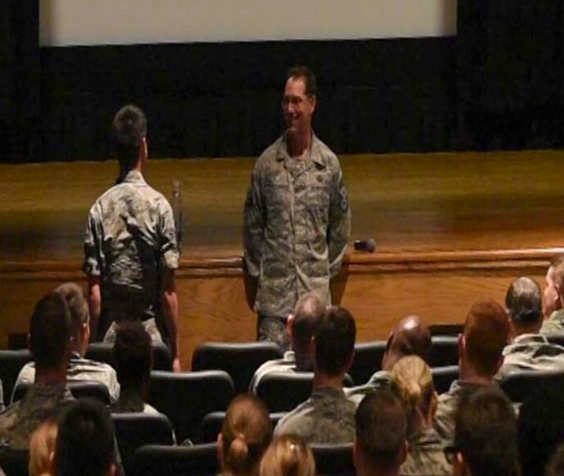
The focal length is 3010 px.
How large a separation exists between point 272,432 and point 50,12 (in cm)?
1425

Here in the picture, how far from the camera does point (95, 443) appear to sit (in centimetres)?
711

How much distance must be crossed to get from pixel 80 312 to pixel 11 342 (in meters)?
4.60

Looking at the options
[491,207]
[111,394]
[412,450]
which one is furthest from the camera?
[491,207]

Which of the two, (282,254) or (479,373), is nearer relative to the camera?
(479,373)

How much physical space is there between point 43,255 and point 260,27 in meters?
7.26

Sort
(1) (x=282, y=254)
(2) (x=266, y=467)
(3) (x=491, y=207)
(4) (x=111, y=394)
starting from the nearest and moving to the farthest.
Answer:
(2) (x=266, y=467)
(4) (x=111, y=394)
(1) (x=282, y=254)
(3) (x=491, y=207)

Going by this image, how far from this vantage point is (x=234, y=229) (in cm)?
1715

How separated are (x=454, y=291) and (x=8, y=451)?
19.7 feet

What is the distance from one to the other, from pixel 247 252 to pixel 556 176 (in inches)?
311

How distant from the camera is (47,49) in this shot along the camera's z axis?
22.5 metres

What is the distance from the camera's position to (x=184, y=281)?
15.1 m

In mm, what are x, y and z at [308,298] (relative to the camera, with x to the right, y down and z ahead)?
(94, 218, 10896)

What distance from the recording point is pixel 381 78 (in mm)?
23350

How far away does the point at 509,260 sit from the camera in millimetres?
15320

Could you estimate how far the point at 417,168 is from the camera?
22.6m

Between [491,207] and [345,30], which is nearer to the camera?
[491,207]

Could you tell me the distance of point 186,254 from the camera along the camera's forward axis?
15.4 m

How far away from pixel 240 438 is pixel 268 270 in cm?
596

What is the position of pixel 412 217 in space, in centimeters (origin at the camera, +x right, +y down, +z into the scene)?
(78, -12, 1802)

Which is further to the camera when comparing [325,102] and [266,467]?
[325,102]

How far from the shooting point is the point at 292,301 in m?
14.0

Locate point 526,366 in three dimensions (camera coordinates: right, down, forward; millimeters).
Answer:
(915, 480, 11258)
